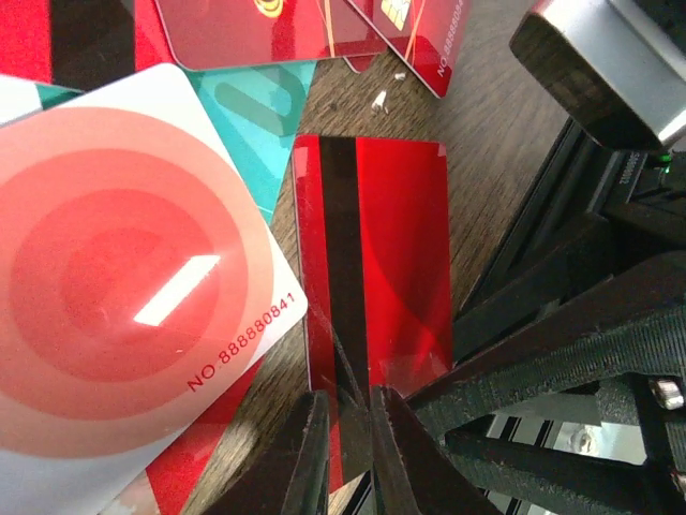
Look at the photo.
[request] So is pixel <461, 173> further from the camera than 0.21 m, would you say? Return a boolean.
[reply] False
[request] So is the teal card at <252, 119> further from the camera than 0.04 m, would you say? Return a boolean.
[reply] True
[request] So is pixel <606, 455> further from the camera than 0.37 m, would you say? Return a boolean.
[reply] False
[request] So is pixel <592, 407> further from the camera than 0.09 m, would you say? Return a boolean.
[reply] True
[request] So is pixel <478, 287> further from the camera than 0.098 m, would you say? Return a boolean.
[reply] True
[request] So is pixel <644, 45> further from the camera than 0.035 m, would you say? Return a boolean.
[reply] True
